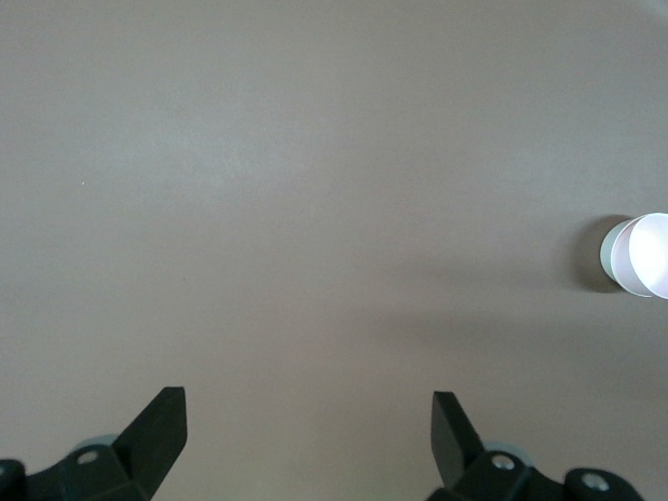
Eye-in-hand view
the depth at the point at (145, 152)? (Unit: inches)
24.5 inches
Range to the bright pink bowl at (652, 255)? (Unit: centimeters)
57.0 centimeters
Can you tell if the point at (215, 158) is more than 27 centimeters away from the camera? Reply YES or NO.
YES
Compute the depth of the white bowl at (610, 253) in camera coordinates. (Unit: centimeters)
59.3 centimeters
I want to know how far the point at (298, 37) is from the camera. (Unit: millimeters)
602 millimeters
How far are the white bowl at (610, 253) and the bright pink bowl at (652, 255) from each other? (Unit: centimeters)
4.9 centimeters
